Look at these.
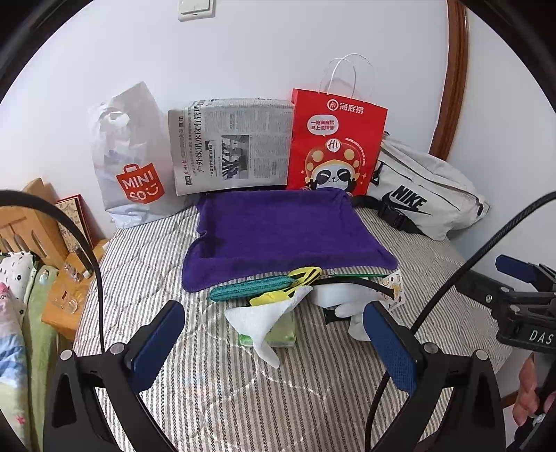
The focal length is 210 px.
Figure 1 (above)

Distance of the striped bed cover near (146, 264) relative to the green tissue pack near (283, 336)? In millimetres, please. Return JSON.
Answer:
{"result_mm": 290}
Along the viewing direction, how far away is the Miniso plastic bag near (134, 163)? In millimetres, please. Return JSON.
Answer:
{"result_mm": 313}
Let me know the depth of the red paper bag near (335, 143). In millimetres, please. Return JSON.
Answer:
{"result_mm": 449}
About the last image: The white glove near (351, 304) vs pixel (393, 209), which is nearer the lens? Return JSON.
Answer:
{"result": "white glove near (351, 304)"}
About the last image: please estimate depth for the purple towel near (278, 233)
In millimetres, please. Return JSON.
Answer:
{"result_mm": 438}
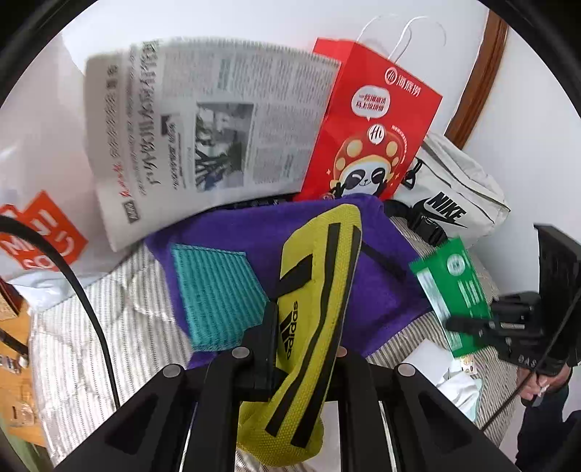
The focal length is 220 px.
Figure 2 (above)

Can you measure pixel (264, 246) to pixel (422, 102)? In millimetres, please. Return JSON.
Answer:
{"result_mm": 353}
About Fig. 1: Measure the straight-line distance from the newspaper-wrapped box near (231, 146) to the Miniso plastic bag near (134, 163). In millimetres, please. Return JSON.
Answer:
{"result_mm": 211}
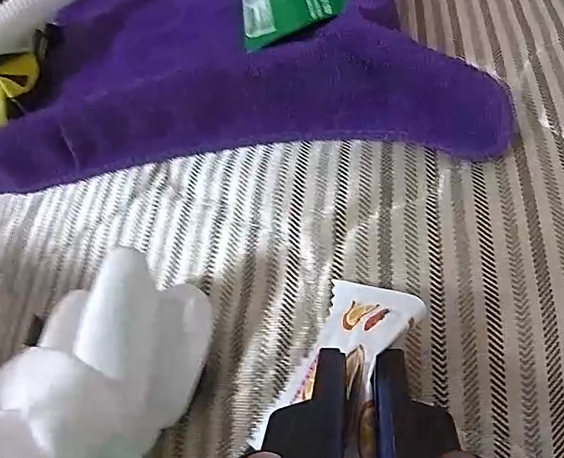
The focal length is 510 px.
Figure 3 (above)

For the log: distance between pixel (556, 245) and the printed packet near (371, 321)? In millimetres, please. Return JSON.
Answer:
{"result_mm": 63}
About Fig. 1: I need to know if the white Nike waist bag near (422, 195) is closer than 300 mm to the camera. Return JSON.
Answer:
{"result": false}
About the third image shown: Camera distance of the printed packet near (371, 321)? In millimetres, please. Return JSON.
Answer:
{"result_mm": 135}
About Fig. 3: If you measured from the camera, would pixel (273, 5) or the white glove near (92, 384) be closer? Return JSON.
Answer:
{"result": "white glove near (92, 384)"}
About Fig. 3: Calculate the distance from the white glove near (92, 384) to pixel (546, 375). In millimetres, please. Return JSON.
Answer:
{"result_mm": 125}
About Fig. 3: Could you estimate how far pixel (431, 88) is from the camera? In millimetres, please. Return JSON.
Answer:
{"result_mm": 163}
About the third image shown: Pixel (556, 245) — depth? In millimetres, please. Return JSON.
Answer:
{"result_mm": 141}
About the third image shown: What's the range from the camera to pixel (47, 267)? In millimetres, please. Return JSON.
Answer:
{"result_mm": 218}
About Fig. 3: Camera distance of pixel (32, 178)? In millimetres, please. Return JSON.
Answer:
{"result_mm": 245}
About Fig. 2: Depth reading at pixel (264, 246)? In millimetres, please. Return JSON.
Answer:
{"result_mm": 288}
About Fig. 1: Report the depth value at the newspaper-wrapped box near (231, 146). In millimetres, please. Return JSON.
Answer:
{"result_mm": 429}
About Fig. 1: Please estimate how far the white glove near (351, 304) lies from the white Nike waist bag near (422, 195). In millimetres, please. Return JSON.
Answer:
{"result_mm": 367}
